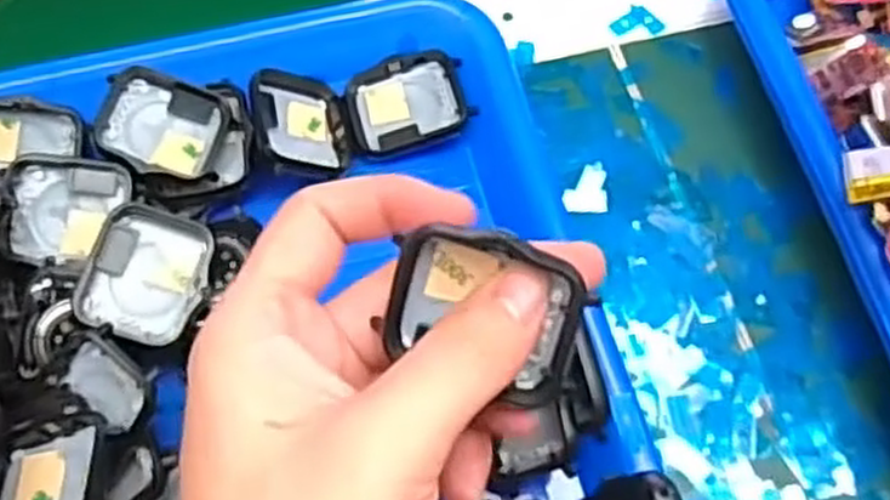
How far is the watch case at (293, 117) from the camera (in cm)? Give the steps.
Edges: (300, 76), (300, 173)
Actual span: about 3.6 cm
Span in the image = 173 - 76 = 97 px
Focal length: about 940 px
Depth = focal length * actual span / span in the image = 940 * 3.6 / 97 = 34.9 cm
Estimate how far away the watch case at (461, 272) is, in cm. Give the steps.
Edges: (392, 276), (576, 339)
Actual span: about 4.6 cm
Span in the image = sqrt((576 - 392)^2 + (339 - 276)^2) = 194 px
Depth = focal length * actual span / span in the image = 940 * 4.6 / 194 = 22.3 cm
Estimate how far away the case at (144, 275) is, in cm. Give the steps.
Edges: (170, 213), (123, 341)
Actual span: about 4.4 cm
Span in the image = sqrt((170 - 123)^2 + (341 - 213)^2) = 136 px
Depth = focal length * actual span / span in the image = 940 * 4.4 / 136 = 30.4 cm
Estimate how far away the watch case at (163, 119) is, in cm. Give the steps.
Edges: (100, 108), (222, 147)
Actual span: about 4.6 cm
Span in the image = sqrt((222 - 100)^2 + (147 - 108)^2) = 128 px
Depth = focal length * actual span / span in the image = 940 * 4.6 / 128 = 33.8 cm
